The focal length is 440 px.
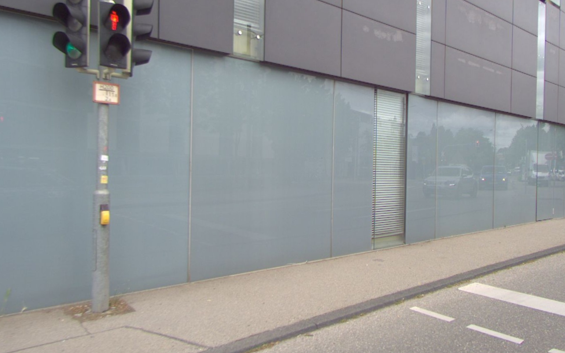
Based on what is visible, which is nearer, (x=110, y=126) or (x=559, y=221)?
(x=110, y=126)

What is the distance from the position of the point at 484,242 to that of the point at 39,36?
775 centimetres

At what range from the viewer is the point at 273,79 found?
20.6ft

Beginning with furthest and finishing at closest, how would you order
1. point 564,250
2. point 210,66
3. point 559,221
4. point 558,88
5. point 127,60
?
1. point 558,88
2. point 559,221
3. point 564,250
4. point 210,66
5. point 127,60

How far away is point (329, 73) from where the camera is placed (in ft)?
22.8

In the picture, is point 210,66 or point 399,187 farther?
point 399,187

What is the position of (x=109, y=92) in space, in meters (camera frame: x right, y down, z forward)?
(-1.75, -0.82, 4.50)

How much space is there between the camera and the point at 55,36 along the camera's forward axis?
4186 millimetres

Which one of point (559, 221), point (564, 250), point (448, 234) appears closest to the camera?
point (564, 250)

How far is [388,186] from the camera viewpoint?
810cm

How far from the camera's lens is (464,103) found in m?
9.43

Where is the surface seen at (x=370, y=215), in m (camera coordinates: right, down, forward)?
(1.56, 0.66, 7.67)

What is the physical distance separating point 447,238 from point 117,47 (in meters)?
6.97

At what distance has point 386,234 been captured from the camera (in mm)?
7986

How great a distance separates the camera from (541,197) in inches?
472

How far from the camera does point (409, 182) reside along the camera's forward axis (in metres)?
8.36

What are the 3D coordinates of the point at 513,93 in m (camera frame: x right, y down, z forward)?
(5.65, -1.94, 10.42)

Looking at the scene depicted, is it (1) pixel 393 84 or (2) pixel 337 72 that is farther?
(1) pixel 393 84

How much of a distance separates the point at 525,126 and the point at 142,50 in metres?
10.2

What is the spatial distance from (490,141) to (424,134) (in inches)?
106

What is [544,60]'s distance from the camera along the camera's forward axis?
1179cm

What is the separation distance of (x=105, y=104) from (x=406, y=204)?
5751 millimetres

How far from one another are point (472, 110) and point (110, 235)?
26.4ft
